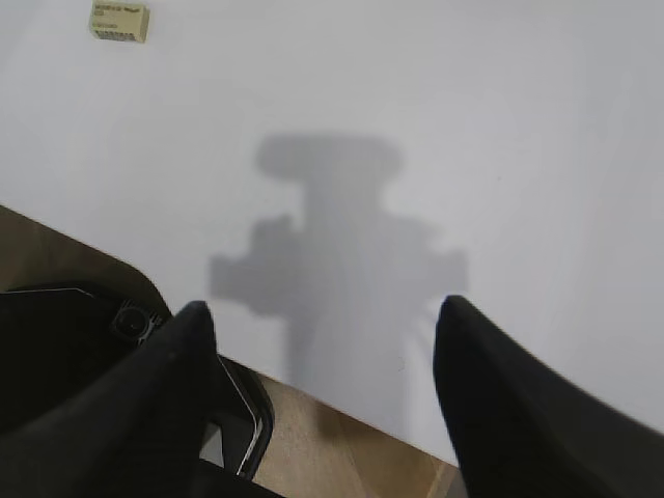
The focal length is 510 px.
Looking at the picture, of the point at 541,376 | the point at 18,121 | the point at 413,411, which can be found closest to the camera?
the point at 541,376

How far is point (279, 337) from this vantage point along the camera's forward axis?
0.953 feet

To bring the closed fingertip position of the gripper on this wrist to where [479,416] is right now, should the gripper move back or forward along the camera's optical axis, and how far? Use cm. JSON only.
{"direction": "back", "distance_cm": 2.7}

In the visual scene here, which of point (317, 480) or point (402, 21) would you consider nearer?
point (402, 21)

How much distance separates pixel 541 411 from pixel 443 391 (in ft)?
0.139

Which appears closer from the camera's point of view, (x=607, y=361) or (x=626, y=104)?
(x=607, y=361)

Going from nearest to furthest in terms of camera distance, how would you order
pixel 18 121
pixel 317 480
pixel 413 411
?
pixel 413 411, pixel 18 121, pixel 317 480

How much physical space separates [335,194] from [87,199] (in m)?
0.146

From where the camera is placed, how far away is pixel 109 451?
0.066 metres

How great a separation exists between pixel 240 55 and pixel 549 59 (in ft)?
0.652

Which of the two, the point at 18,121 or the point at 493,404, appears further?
the point at 18,121

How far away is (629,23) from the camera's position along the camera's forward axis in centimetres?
34.0

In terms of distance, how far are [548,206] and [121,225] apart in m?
0.255

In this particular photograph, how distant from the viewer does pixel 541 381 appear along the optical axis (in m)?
0.083

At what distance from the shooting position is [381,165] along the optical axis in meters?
0.313

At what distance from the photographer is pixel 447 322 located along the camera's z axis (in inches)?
4.34

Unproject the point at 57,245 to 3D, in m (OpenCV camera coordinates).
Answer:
(-0.518, 0.029, 0.962)

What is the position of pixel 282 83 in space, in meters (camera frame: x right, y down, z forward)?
(-0.032, -0.092, 0.321)

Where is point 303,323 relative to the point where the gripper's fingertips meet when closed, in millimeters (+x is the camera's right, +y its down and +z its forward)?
(-17, 28, 171)

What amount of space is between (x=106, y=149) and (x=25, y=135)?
4.9cm

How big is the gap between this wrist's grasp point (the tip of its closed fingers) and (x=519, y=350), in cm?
4.5

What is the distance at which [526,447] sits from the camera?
73 mm

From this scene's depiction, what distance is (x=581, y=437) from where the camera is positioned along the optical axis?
0.067 metres

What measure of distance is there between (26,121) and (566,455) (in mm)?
339

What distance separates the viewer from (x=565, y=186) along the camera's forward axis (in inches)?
12.41

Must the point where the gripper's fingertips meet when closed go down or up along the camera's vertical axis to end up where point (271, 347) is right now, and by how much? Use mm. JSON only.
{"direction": "down", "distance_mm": 41}

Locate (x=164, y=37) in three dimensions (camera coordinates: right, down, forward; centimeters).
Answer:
(-10.7, -12.1, 32.4)
